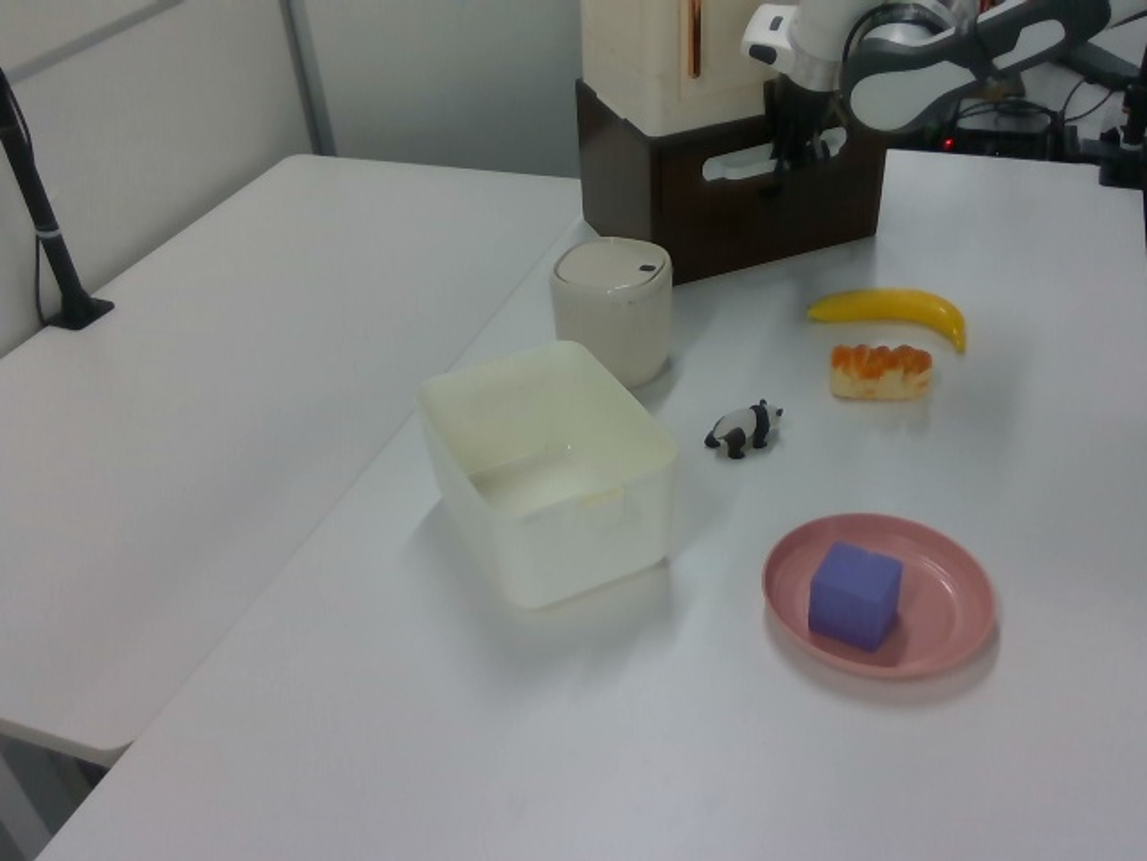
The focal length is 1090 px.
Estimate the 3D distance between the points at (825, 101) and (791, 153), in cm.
11.3
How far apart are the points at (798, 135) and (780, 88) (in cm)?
7.1
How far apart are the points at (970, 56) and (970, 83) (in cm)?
3.0
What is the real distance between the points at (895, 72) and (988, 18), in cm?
9.4
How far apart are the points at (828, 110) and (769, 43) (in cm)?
11.6
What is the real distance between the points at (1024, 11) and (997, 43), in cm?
3.5
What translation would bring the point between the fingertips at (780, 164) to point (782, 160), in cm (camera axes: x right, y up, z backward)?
-0.3, -0.3, 2.9
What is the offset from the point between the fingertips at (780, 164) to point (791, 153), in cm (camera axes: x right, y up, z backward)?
0.4, 0.1, 5.1
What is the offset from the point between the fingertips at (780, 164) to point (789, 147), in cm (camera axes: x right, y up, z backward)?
-0.1, 0.5, 6.2
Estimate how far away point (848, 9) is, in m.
1.108
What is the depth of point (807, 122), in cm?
128.2
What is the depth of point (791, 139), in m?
1.322
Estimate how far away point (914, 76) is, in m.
1.044
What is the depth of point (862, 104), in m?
1.085
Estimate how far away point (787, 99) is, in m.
1.257
